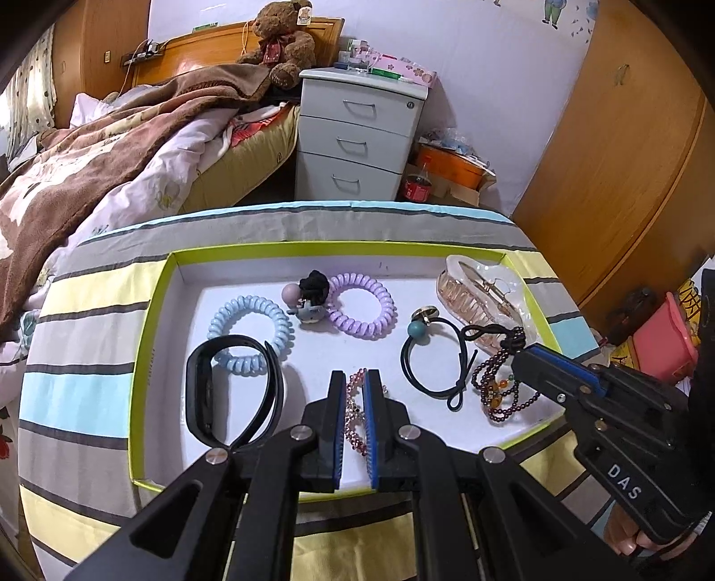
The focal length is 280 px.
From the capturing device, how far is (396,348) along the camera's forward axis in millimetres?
179

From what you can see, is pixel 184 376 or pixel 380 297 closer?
pixel 184 376

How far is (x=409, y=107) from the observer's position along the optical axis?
2.127ft

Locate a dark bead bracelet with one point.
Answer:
(501, 389)

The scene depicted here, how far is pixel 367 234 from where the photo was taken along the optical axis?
0.814 ft

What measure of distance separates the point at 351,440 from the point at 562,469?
0.17 meters

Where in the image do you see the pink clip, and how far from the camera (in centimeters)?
(353,411), 14.6 centimeters

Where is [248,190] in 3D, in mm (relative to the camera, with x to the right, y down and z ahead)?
(-306, -342, 710)

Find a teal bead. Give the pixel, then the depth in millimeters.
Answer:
(418, 329), 178 millimeters

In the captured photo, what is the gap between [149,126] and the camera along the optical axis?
0.49 meters

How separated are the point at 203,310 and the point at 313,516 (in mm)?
147

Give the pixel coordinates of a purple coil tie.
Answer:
(362, 306)

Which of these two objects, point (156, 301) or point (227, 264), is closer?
point (156, 301)

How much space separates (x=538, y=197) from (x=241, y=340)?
50.83 inches

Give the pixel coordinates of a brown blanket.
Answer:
(112, 148)

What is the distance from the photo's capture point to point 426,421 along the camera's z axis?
15.2cm

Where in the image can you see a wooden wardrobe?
(626,157)

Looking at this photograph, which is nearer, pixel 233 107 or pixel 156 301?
pixel 156 301

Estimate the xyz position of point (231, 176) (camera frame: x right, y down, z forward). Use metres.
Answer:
(-0.322, -0.345, 0.617)

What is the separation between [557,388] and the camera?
4.20 inches

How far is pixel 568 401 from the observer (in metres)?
0.10

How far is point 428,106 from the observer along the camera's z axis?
952 mm

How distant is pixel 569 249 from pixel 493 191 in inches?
25.23
